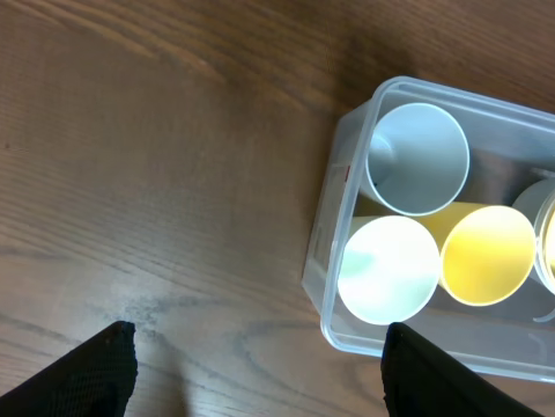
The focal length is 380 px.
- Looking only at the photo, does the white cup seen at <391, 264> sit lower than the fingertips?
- No.
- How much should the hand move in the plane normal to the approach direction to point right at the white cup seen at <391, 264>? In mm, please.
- It's 96 millimetres right and 80 millimetres down in the gripper's frame.
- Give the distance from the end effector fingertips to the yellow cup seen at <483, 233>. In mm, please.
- 254 millimetres away.
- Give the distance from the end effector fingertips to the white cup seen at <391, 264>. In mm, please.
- 196 millimetres away.
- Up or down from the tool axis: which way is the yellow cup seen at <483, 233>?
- It's down.
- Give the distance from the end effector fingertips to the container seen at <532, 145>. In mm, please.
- 328 millimetres away.
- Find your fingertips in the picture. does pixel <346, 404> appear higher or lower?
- Pixel <346, 404> is lower in the picture.
